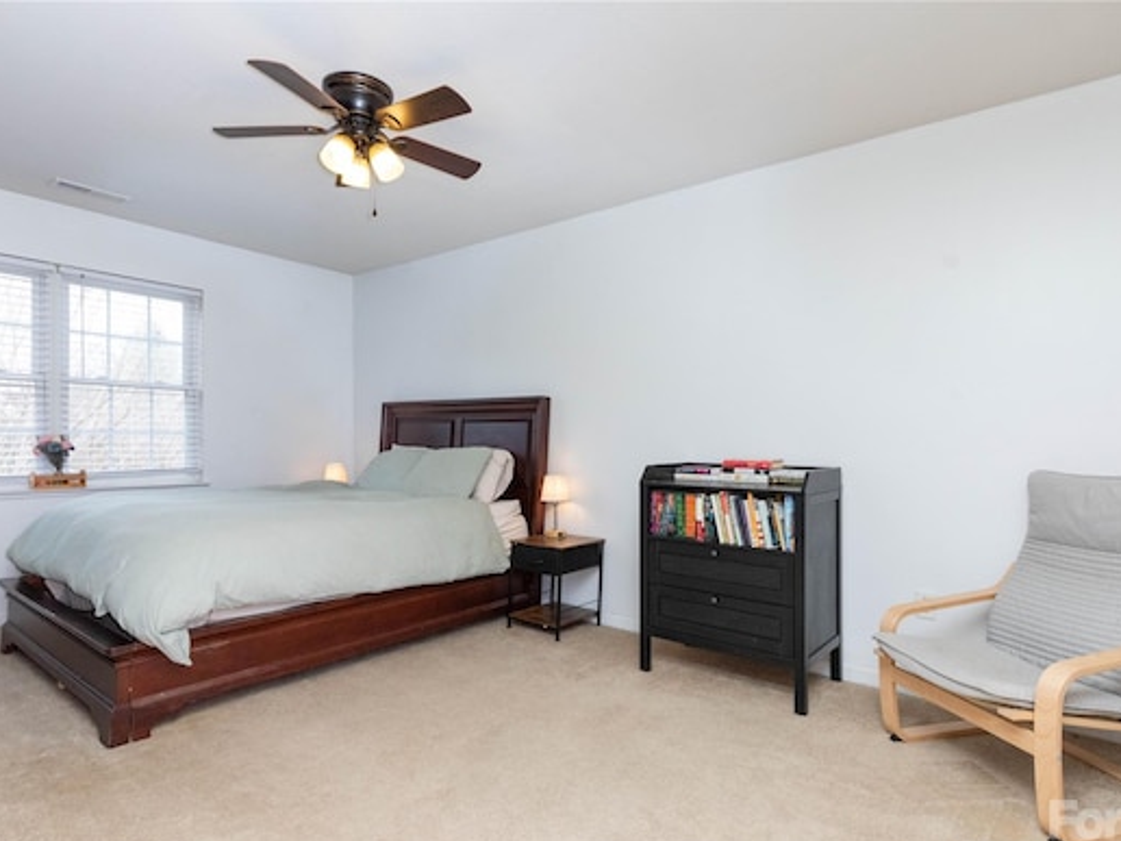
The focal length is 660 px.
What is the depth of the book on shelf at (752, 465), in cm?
313.3
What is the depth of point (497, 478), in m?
4.35
